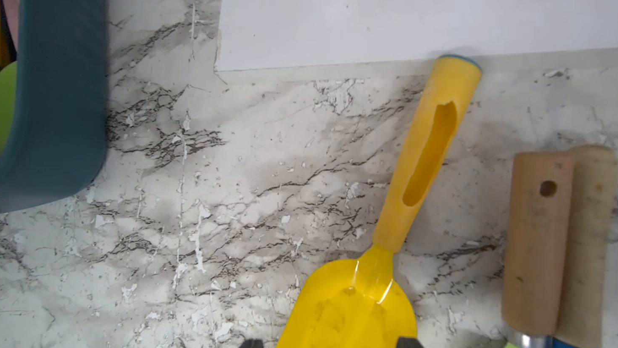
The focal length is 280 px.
**How long do you think the pale wooden handle at pixel column 543, row 171 is? Report lengths in centimetres.**
7.9 centimeters

